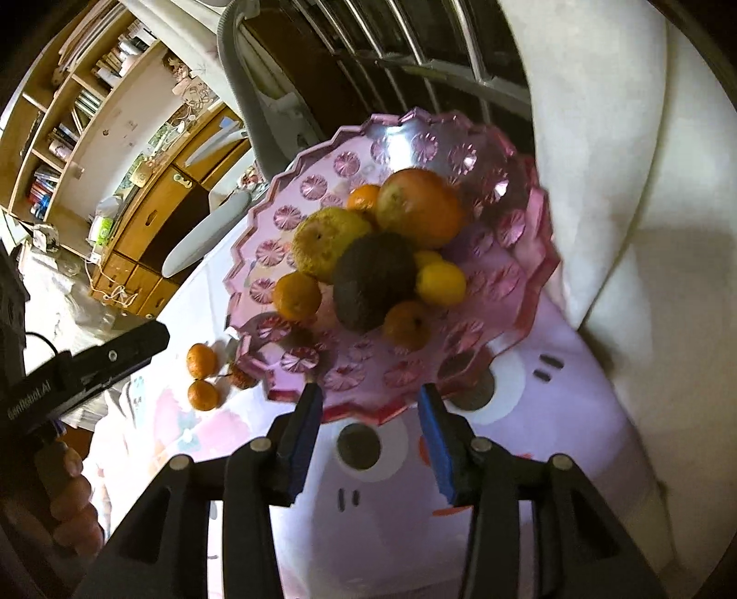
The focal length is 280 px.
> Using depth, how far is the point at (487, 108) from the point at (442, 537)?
42.7cm
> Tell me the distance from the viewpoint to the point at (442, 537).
16.1cm
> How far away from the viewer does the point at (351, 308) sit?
19.1cm
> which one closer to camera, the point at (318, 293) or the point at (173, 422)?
the point at (318, 293)
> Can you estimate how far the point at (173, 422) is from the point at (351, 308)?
35.8cm
